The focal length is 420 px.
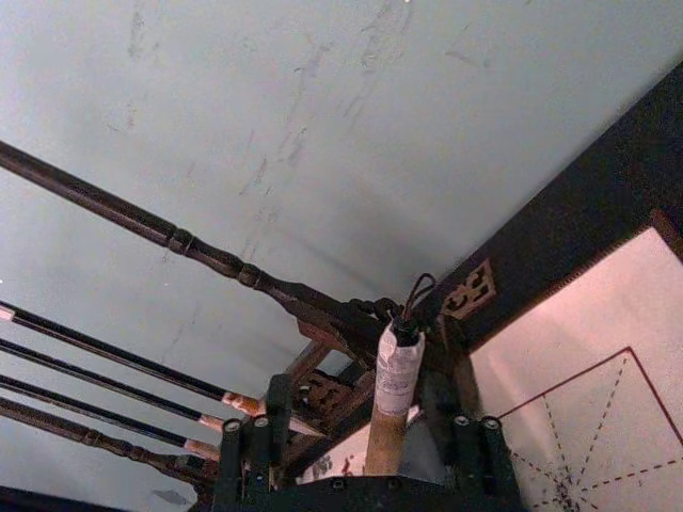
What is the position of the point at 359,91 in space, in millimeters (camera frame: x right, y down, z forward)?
(13, -109, 276)

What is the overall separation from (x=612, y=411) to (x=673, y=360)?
0.034 meters

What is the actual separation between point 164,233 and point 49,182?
0.058 m

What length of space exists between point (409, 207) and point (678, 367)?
20.0 cm

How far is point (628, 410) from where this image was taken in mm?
183

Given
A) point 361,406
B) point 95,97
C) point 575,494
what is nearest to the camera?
point 575,494

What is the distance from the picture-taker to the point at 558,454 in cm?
20.1

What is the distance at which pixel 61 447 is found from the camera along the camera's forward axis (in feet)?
2.237

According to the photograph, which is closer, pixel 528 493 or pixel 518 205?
pixel 528 493

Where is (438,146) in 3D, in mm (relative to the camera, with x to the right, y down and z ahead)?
(70, -78, 298)

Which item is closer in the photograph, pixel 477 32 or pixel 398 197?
pixel 477 32

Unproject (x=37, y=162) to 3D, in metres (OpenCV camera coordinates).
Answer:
(-0.146, -0.046, 0.202)

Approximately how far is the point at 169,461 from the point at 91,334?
18.9cm

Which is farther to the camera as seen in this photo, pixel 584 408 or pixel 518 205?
pixel 518 205

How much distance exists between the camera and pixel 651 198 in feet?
0.718

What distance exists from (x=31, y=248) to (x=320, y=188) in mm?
286

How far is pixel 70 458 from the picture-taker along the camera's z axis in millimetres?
706

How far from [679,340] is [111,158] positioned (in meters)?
0.368

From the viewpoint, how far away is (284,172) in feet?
1.047

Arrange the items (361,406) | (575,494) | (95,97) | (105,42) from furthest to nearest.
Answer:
(361,406) > (95,97) > (105,42) > (575,494)

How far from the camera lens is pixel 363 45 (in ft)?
0.845

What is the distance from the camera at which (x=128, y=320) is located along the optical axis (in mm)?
453

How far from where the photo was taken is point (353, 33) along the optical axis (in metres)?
0.254
